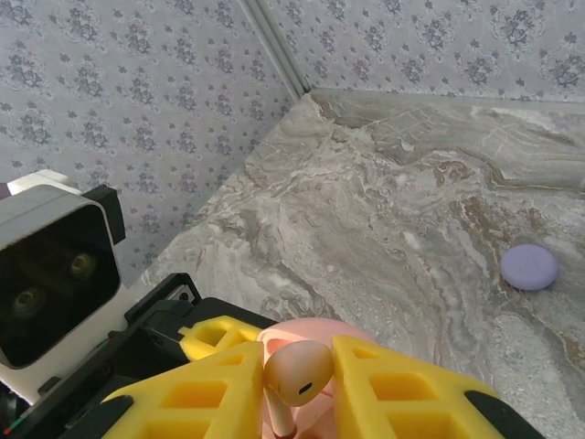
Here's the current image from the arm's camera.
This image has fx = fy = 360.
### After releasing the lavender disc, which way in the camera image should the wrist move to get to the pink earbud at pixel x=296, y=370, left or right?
Left.

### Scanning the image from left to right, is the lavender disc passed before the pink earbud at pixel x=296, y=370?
No.

